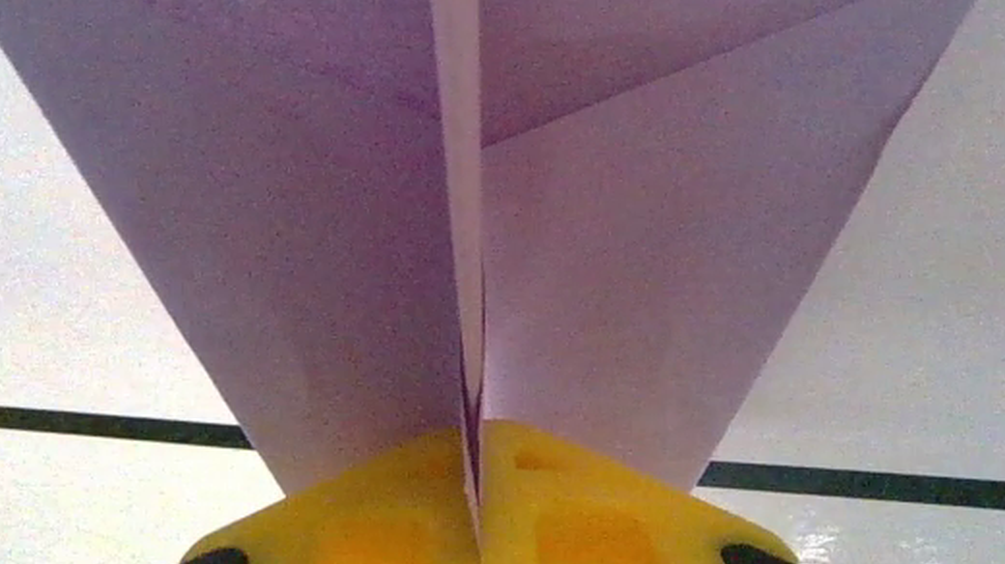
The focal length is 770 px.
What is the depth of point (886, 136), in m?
0.09
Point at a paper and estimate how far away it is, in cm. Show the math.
Position in the image: (435, 33)
Edges: (39, 101), (909, 101)
Apparent size = 909 - 39 = 870 px
Physical size ≈ 11.5 cm
Depth = focal length × physical size / apparent size = 770 × 11.5 / 870 = 10.2 cm
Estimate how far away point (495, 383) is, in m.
0.10
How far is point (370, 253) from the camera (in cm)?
10.3
